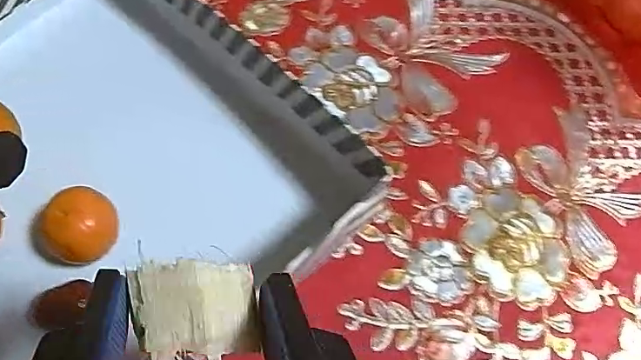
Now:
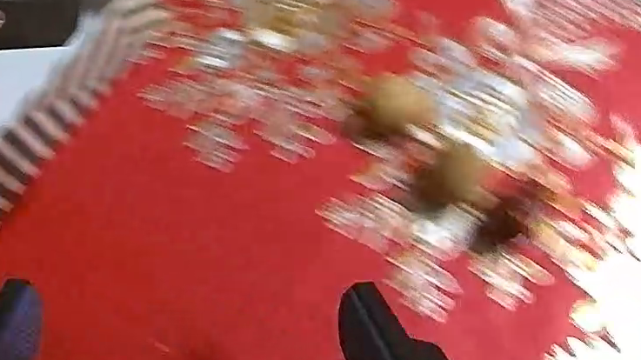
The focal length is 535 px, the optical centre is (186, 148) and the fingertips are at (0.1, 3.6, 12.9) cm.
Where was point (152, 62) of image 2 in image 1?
[352, 262]
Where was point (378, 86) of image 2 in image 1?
out of view
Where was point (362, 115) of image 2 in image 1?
out of view
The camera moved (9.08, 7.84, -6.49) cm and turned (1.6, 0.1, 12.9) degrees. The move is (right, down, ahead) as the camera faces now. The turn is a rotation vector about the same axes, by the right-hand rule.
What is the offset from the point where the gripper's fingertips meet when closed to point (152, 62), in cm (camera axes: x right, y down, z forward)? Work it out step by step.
In image 1: (352, 262)
Lens distortion: small
Without the rotation = (352, 262) rotated by (-1.6, -0.1, -12.9) degrees = (375, 237)
Parallax in x = 375 − 152 = 223 px
Pixels from centre = 375 − 186 = 189 px
Depth = (focal length × move right − pixels from centre × move ahead) ÷ parallax = (535 × 9.08 − 189 × (-6.49)) ÷ 223 = (4857.8 − (-1226.61)) ÷ 223 = 6084.41 ÷ 223 = 27.3 cm
Right of the camera = (x − centre x) × depth ÷ focal length = (152 − 186) × 27.3 ÷ 535 = -1.7 cm
Down from the camera = (y − centre y) × depth ÷ focal length = (62 − 148) × 27.3 ÷ 535 = -4.4 cm
Offset = (right, down, depth) − fingertips = (-1.7, -4.4, 27.3) − (0.1, 3.6, 12.9) = (-1.8, -8.0, 14.4) cm
Is that point where the fingertips would close? no
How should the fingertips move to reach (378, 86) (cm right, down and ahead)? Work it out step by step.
In image 1: out of view, so can't triangulate
Depth by eye ≈ 19.9 cm
Right of the camera ≈ 7.5 cm
Down from the camera ≈ -2.4 cm
Offset = (right, down, depth) − fingertips = (7.5, -2.4, 19.9) − (0.1, 3.6, 12.9) = (7.4, -6.0, 7.0) cm
Is that point where the fingertips would close? no
